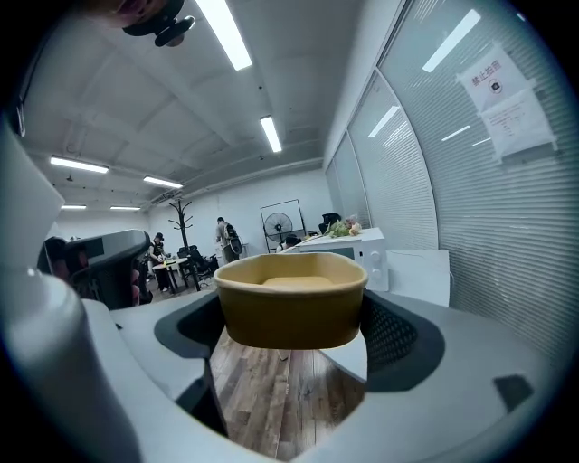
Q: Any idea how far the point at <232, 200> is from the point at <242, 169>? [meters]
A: 1.21 meters
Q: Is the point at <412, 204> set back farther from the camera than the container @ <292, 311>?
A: yes
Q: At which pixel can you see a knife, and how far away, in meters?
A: I can't spot any knife.
